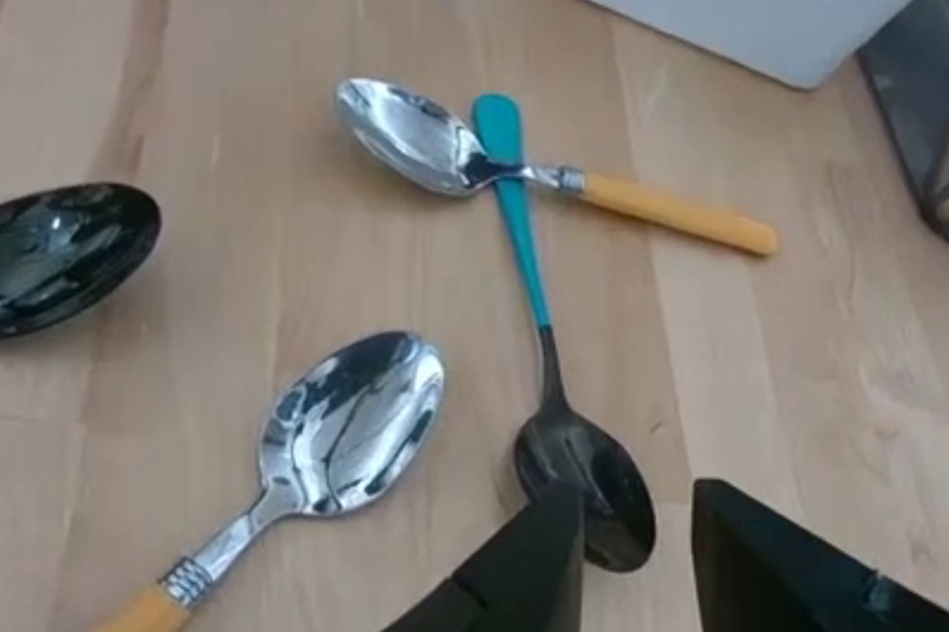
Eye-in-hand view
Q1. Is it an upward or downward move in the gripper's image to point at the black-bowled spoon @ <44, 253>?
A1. up

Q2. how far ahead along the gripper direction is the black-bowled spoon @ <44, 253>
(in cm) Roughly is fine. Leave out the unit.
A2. 10

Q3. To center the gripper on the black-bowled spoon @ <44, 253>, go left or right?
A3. left

